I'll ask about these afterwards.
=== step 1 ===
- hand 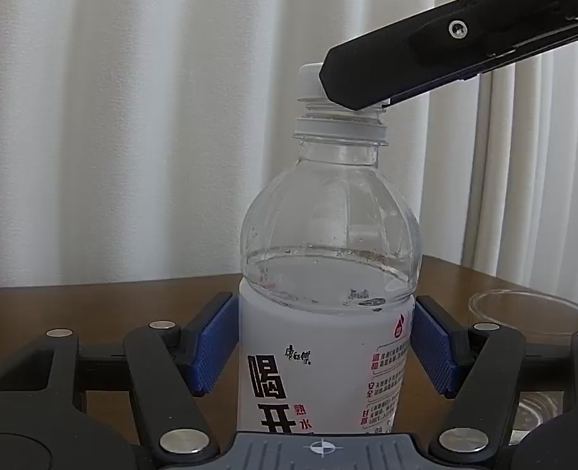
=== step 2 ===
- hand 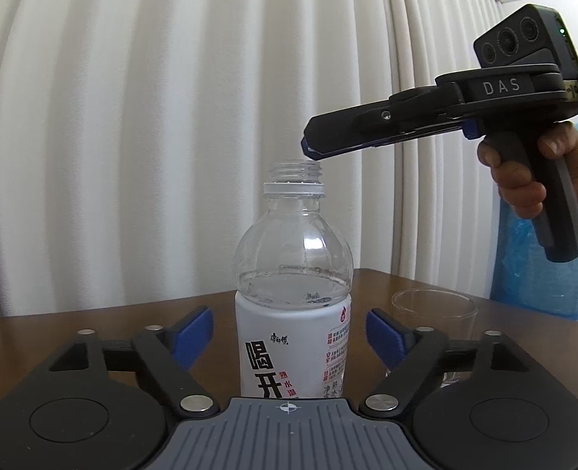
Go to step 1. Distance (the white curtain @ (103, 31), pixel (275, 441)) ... 47.4 centimetres
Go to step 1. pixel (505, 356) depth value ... 8.6 centimetres
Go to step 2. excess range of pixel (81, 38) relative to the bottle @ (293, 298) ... 20.9 centimetres
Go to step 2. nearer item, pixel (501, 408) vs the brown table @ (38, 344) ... Pixel (501, 408)
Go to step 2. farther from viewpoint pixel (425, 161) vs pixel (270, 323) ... Pixel (425, 161)
